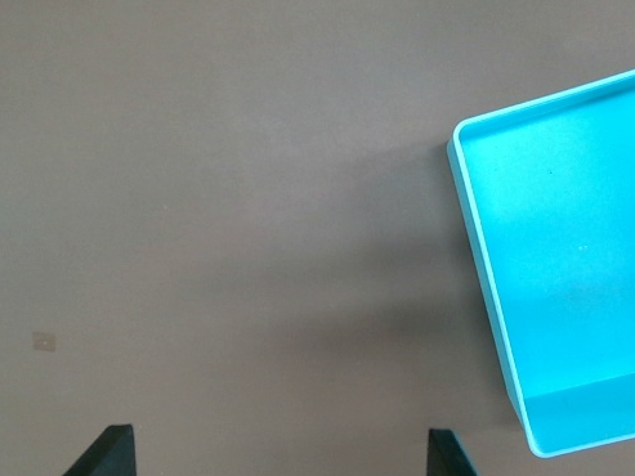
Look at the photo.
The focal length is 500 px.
Q1. For this image, determine the depth of the point at (57, 112).
A1. It's 56.6 centimetres away.

Q2. How far is the blue box at (586, 257) located from the point at (240, 371)?
A2. Estimated: 40.3 centimetres.

Q3. What's the camera's distance to the blue box at (586, 257)?
A3. Its depth is about 52.5 centimetres.

Q4. For this image, determine the depth of the point at (499, 43).
A4. 51.6 centimetres from the camera.

Q5. Determine whether the point at (262, 52) is positioned at a distance of less than 100 centimetres from the camera. (yes/no)
A5. yes

Q6. How far into the scene is the point at (217, 335), counting from the camera?
A6. It's 57.4 centimetres away.

Q7. What's the spatial distance between the point at (499, 43) and the point at (311, 228)?
A7. ~27.3 centimetres

